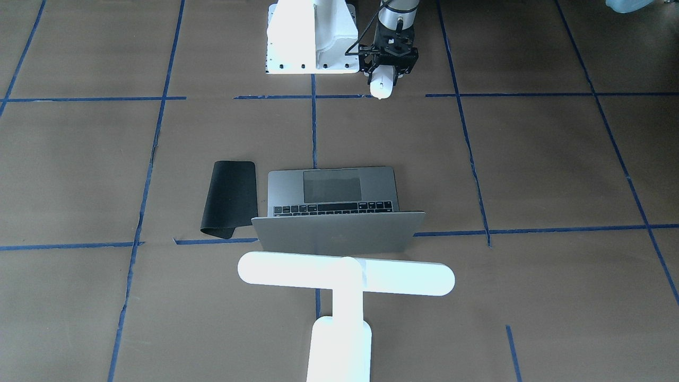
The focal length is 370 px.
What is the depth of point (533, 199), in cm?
89.5
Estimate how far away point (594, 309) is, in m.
0.798
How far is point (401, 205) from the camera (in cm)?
87.9
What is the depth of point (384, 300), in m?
0.783
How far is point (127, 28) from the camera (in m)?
1.071
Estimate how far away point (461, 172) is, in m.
0.922
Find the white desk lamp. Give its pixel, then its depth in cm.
(340, 346), 42.2 cm
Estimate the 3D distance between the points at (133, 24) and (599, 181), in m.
1.353
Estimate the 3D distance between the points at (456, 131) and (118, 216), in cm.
85.6
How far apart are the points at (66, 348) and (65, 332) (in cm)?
3.1
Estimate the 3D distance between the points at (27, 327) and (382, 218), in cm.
73.9
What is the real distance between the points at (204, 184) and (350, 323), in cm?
58.2
